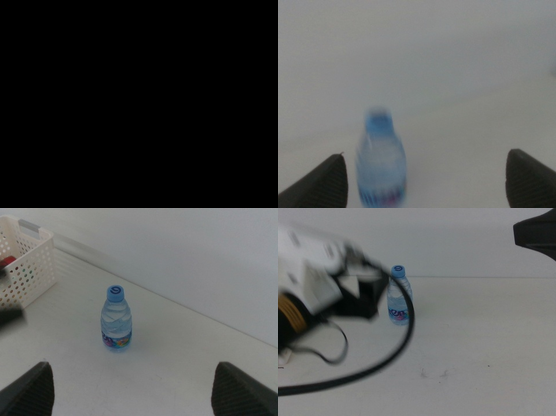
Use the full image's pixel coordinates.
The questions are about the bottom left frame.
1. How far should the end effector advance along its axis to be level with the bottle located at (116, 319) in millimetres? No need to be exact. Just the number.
361
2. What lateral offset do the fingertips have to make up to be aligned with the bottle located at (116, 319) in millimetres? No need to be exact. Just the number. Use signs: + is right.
-13
